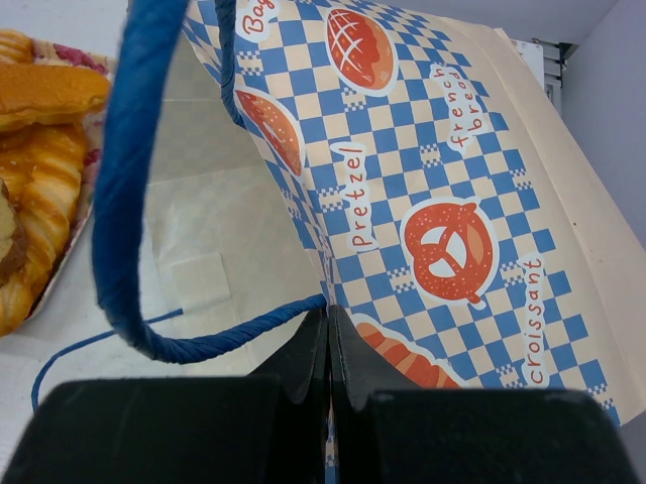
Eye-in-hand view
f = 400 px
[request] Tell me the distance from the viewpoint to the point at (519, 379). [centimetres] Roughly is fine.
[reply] approx. 17 cm
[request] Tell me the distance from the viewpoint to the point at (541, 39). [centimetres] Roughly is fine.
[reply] approx. 54 cm
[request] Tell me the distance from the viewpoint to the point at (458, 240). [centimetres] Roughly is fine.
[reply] approx. 18 cm
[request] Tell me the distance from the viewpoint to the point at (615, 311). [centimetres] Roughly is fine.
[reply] approx. 19 cm
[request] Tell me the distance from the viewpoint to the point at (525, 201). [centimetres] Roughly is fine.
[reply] approx. 19 cm
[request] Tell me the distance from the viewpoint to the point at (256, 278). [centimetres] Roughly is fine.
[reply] approx. 36 cm
